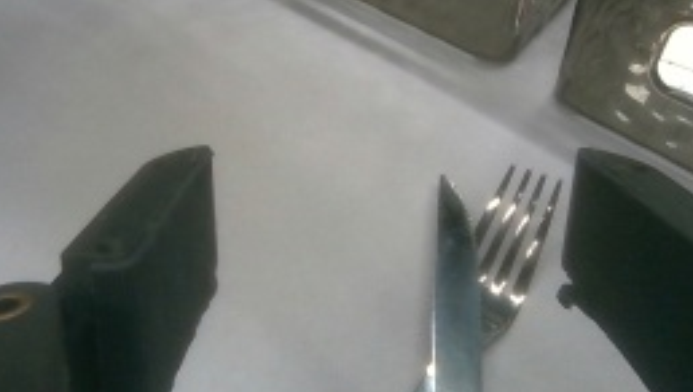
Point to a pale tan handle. Pale tan handle not found
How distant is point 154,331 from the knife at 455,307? 13 centimeters
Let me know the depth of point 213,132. 24 centimeters
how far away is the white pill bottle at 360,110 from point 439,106 White pill bottle not visible
